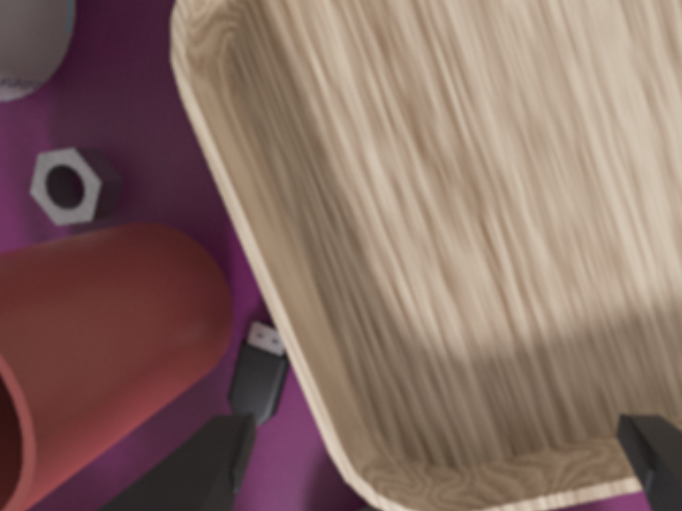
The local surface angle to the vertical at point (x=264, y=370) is 90 deg.
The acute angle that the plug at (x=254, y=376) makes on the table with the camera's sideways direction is 74 deg.
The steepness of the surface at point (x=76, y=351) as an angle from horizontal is 90 deg.
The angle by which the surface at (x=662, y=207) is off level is 0 deg.
